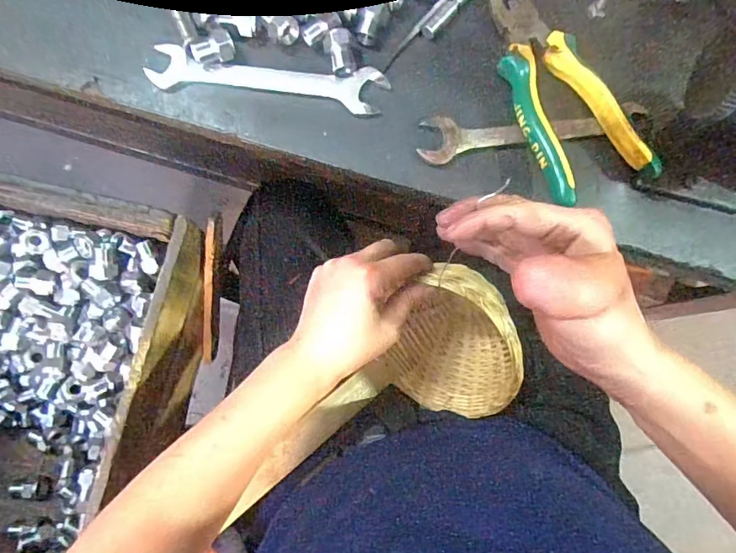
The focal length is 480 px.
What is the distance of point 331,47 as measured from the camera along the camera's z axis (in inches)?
14.26

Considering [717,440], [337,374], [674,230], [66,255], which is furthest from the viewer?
[66,255]

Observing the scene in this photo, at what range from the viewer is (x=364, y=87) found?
36.9cm

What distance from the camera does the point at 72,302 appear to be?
17.48 inches

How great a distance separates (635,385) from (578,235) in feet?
0.272

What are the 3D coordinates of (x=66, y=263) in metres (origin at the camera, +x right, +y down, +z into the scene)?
(-0.268, -0.012, 0.425)

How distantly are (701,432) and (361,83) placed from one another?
314mm

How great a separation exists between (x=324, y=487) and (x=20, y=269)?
13.15 inches

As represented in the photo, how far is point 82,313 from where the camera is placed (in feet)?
1.456

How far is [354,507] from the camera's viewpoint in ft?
1.240

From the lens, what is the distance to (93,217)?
1.399ft

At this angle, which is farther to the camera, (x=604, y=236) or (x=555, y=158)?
(x=555, y=158)

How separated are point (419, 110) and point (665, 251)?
22.1cm

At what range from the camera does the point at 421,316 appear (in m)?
0.475

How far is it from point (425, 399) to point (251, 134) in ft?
0.922

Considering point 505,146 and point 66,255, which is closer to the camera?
point 505,146

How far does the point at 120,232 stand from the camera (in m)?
0.428

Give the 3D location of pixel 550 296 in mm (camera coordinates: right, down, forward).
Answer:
(91, 10, 239)

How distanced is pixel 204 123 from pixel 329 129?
0.322 ft

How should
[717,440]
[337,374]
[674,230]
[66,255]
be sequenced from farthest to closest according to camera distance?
1. [66,255]
2. [674,230]
3. [337,374]
4. [717,440]

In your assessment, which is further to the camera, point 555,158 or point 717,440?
point 555,158

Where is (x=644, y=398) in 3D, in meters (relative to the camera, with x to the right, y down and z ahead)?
(0.145, 0.064, 0.251)

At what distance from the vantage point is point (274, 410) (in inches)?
12.46
